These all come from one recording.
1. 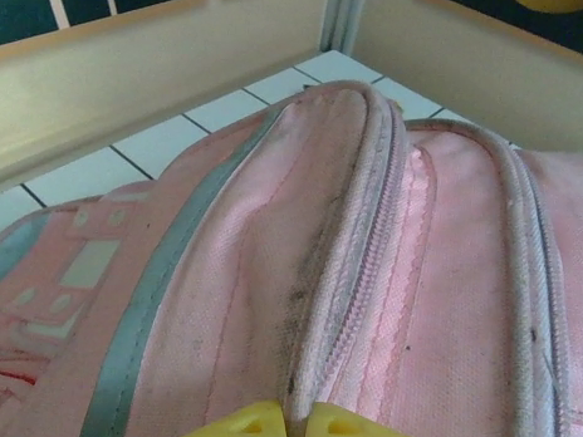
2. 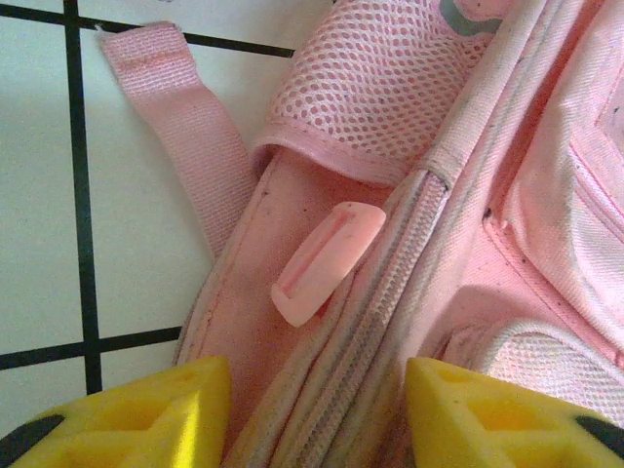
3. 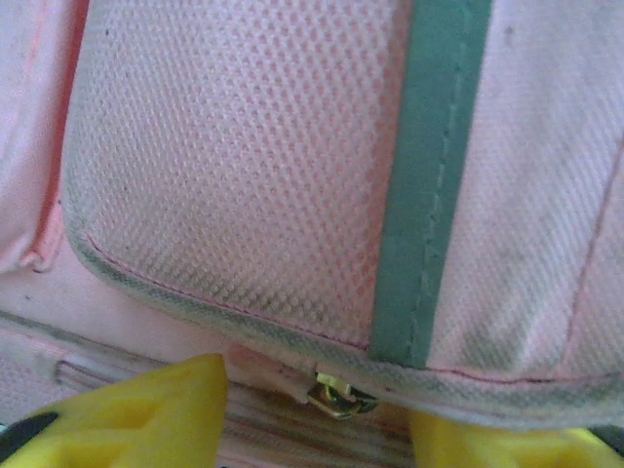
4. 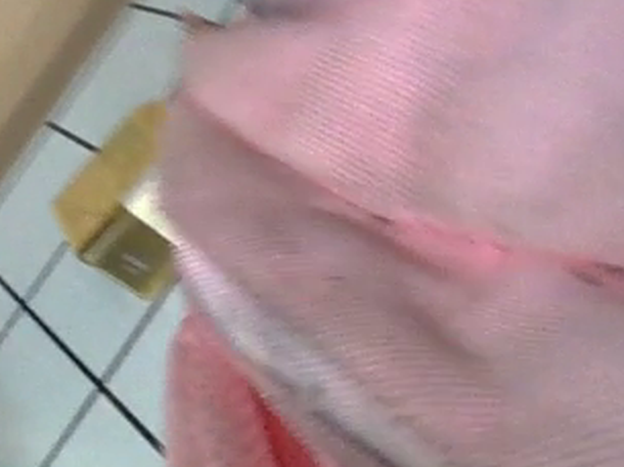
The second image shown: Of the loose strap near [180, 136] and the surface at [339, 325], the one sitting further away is the loose strap near [180, 136].
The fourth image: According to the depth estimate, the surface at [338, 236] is 10.5cm from the camera.
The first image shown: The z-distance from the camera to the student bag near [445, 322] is 11.5cm.
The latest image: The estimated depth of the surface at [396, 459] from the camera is 8.4cm.
